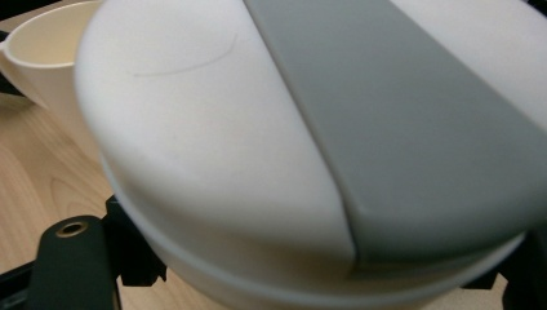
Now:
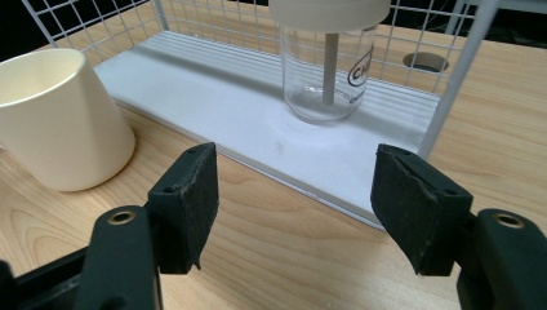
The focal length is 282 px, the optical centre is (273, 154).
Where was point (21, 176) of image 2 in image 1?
[61, 140]
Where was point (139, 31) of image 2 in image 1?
out of view
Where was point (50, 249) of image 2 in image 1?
hidden
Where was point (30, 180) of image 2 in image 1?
[70, 146]
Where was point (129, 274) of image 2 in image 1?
on the gripper
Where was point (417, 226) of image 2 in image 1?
on the gripper
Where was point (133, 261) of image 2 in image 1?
on the gripper
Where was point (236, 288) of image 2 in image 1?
out of view
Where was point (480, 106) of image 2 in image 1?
out of view
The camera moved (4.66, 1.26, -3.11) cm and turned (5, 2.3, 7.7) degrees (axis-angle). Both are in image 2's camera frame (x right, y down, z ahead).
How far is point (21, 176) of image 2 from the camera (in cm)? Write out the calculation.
Match in image 1: (61, 140)
Lens distortion: small
With the camera's turn undone = (61, 140) rotated by (-5, -2.3, -7.7) degrees = (44, 195)
Disparity in x = 44 - 21 = 23 px
Pixels from centre = 44 - 273 = -229 px
Depth = (focal length * move right - pixels from centre * move ahead) / disparity = (282 * 4.66 - (-229) * (-3.11)) / 23 = (1314.12 - 712.19) / 23 = 601.93 / 23 = 26.2 cm
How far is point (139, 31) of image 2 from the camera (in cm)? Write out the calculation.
Match in image 1: out of view, so can't triangulate
Estimated depth ≈ 47.1 cm
